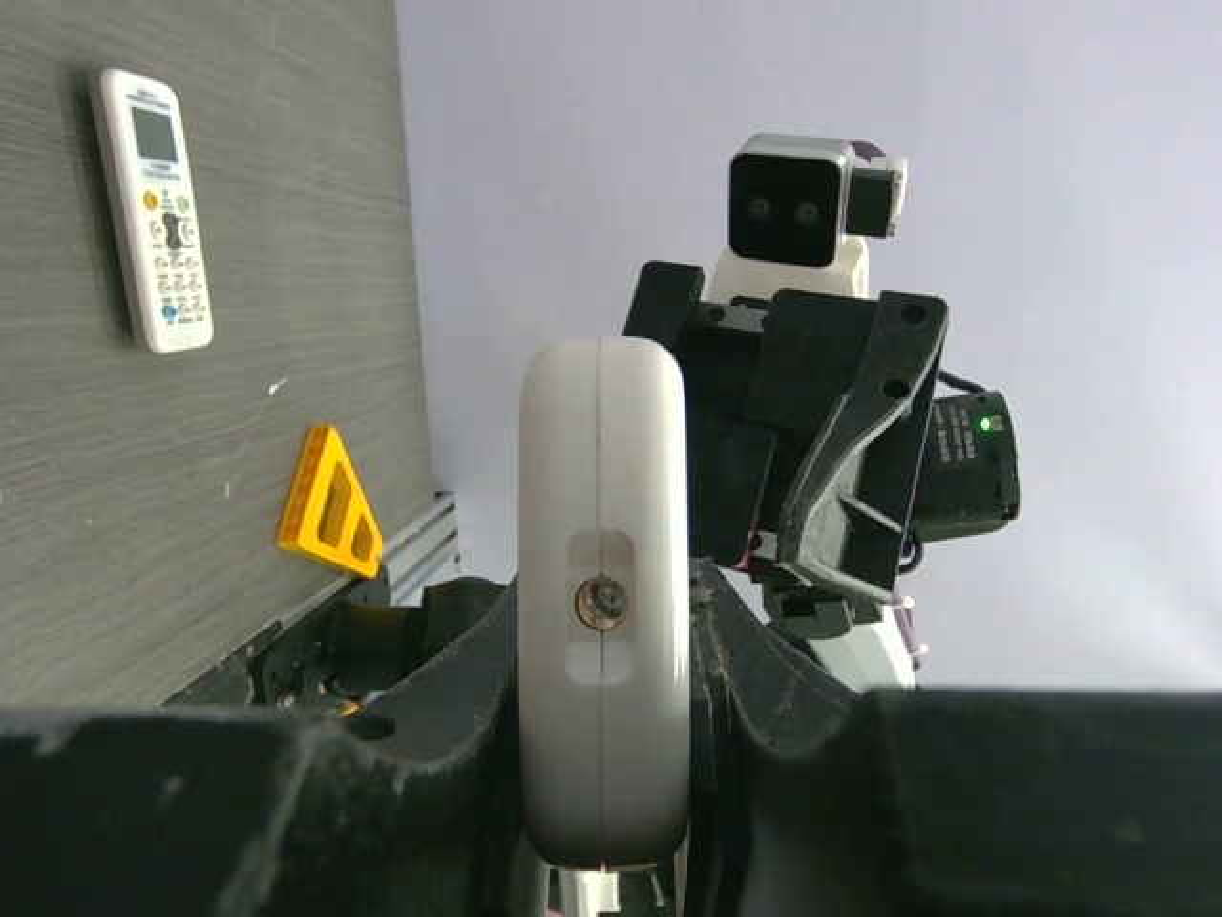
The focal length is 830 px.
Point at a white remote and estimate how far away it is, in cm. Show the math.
Pixel: (132, 100)
Opposite edges: (130, 73), (180, 351)
Size in the image = sqrt((180 - 130)**2 + (351 - 73)**2) = 282 px
Real size ~ 13.2 cm
Depth = focal length * real size / size in the image = 830 * 13.2 / 282 = 38.9 cm
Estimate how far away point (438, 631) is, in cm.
57.3
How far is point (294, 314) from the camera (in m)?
0.579
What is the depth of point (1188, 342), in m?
0.815
